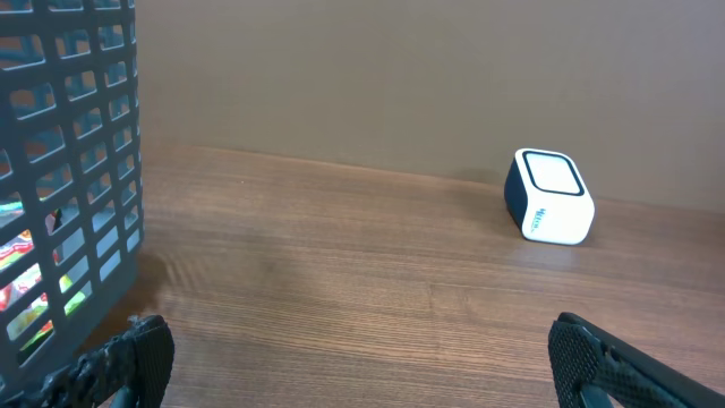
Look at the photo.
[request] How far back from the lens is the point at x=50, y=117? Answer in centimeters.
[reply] 18.8 cm
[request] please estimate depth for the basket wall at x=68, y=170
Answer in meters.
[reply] 0.216 m
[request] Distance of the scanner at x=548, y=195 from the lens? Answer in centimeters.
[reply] 46.9 cm
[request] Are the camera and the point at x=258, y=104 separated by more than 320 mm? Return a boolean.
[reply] True
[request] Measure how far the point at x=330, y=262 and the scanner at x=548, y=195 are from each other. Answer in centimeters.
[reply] 29.2 cm
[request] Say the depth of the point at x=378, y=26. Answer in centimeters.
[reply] 52.1 cm
